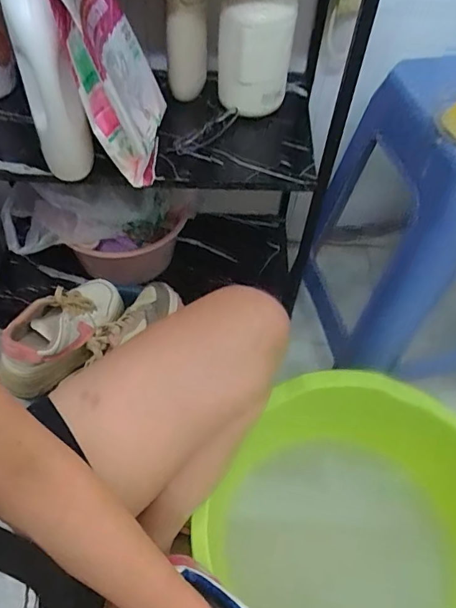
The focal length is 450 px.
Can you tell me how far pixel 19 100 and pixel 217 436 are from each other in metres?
0.575

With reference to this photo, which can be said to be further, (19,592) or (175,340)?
(175,340)

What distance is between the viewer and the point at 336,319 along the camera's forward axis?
3.259 feet

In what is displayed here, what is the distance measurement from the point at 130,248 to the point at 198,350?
1.584 ft

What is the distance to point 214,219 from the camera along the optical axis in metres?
1.049

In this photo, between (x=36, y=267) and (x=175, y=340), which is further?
(x=36, y=267)

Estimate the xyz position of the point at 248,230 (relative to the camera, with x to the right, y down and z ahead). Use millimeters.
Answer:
(41, -150, 1053)

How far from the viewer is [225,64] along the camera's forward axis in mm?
730

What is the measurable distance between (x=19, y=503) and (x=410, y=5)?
2.230 feet

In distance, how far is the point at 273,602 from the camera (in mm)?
566

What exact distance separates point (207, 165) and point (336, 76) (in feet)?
0.928

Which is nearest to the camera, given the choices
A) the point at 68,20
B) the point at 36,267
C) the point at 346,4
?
the point at 68,20

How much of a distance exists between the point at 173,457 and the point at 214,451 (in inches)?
1.93

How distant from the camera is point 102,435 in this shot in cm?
42.9

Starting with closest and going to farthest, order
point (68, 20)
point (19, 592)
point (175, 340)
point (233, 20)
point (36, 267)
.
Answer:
point (19, 592), point (175, 340), point (68, 20), point (233, 20), point (36, 267)

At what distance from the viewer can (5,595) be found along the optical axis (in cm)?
27.5

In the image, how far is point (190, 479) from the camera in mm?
479

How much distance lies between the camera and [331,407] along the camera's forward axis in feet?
2.055

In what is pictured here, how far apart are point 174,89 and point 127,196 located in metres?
0.178

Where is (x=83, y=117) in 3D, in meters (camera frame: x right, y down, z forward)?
(-0.175, -0.213, 0.578)

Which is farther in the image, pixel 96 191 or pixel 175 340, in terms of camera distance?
pixel 96 191

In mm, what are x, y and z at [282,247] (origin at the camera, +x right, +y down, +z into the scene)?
(118, -114, 1055)

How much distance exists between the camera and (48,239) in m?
0.821
